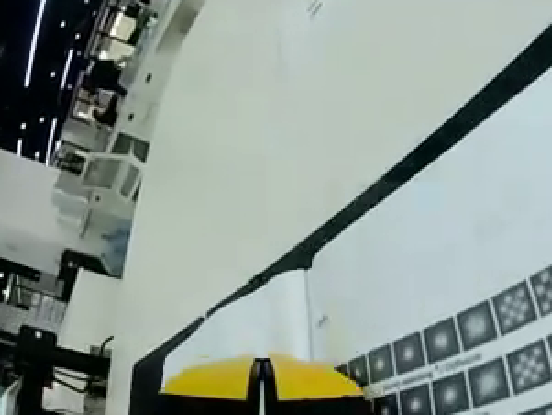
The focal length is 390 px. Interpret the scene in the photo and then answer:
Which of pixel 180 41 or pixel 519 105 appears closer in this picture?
pixel 519 105

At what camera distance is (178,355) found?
243 mm

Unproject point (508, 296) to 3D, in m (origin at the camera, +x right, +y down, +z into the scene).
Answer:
(0.048, 0.019, 0.068)

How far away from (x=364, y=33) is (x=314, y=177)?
7.2cm

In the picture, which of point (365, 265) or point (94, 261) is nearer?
point (365, 265)

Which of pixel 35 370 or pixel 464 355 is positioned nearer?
pixel 464 355

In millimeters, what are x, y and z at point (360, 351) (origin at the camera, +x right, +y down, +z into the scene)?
(24, 40, 101)

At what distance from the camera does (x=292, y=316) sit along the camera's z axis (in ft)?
0.43

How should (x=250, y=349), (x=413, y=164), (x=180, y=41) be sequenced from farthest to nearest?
(x=180, y=41) → (x=250, y=349) → (x=413, y=164)

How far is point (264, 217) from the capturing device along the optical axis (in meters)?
0.20

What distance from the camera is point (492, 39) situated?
0.10 meters

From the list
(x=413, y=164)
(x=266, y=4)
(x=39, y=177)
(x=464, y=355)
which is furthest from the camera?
(x=39, y=177)

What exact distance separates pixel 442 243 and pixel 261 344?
0.09 meters

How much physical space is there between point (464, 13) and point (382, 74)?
0.04 m

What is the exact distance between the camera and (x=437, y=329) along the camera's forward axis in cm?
8.0

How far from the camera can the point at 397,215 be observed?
4.07 inches

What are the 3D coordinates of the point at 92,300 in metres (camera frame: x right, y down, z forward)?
(-0.879, 0.458, 1.689)

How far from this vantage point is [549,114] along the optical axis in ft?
0.23

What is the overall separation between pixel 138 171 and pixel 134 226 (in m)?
2.56

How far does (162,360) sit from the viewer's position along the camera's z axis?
0.27 meters

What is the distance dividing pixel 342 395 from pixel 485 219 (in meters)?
0.05

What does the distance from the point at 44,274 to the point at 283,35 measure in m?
5.14

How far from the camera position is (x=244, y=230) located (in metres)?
0.21
